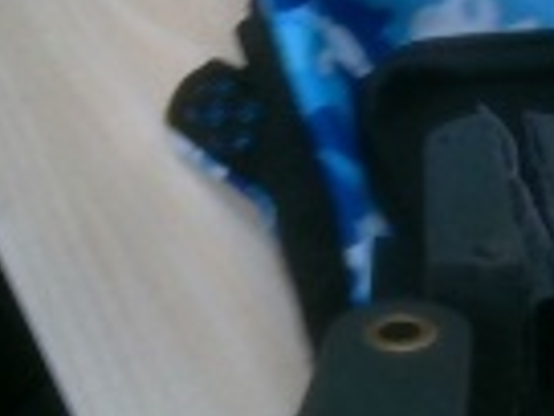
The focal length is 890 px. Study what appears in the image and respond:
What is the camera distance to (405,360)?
0.214 ft

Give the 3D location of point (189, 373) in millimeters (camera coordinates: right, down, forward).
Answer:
(-15, 30, 172)

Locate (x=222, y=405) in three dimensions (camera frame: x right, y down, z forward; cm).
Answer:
(-0.9, 3.5, 16.8)

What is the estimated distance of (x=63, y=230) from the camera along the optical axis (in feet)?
0.633

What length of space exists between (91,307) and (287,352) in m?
0.042

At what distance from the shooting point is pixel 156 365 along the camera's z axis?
17.5 cm

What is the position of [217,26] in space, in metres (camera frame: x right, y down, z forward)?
(-0.013, -0.041, 0.201)

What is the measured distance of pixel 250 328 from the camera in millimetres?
171

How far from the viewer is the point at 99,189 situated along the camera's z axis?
0.194 meters

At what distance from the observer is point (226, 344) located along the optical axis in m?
0.172

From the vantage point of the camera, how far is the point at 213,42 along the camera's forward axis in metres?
0.199

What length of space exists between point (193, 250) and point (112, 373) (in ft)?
0.088

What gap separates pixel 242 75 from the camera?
18.0cm

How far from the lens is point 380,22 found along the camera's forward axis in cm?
14.9
